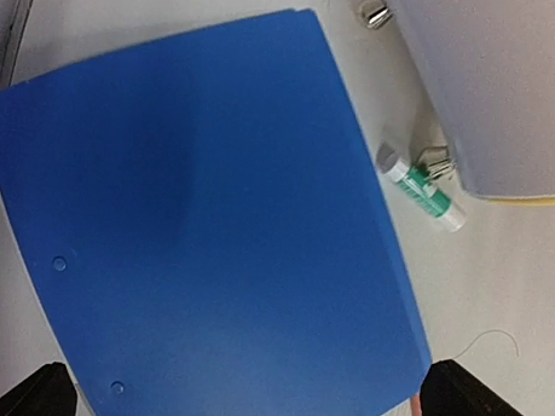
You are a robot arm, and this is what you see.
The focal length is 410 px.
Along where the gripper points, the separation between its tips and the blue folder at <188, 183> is 0.159 metres.
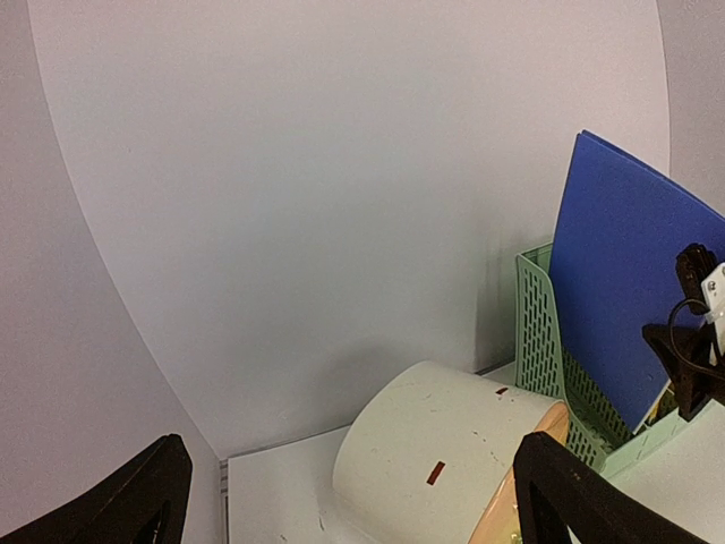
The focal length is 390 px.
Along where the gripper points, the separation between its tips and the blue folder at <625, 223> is 0.254 metres.
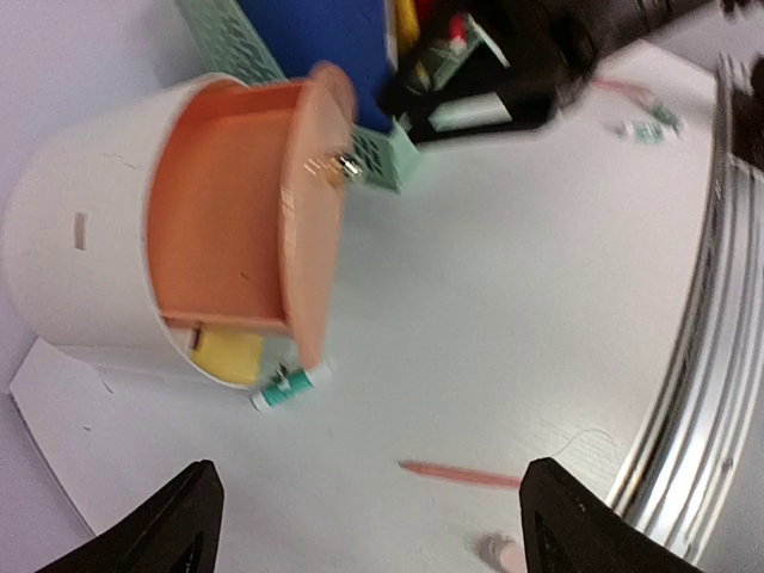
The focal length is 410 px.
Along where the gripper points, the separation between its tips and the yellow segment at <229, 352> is 0.151 metres.
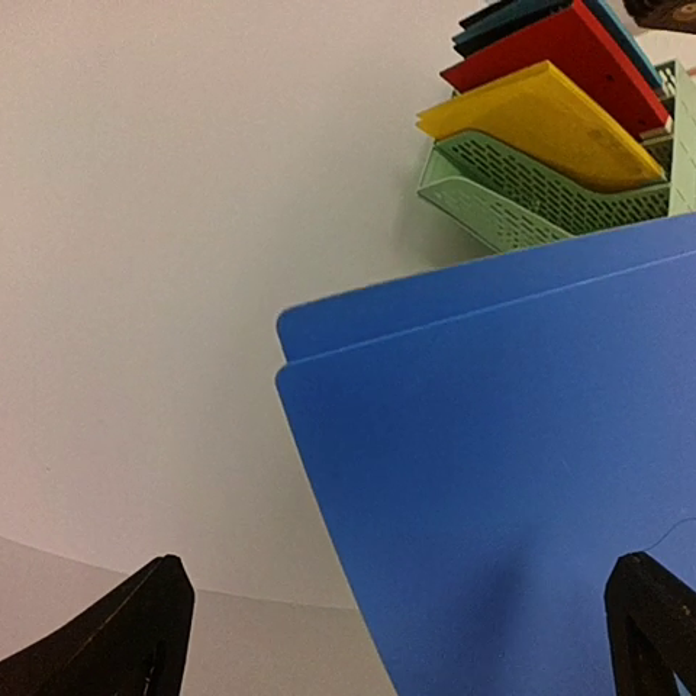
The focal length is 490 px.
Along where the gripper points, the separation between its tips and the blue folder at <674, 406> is 0.049 metres.
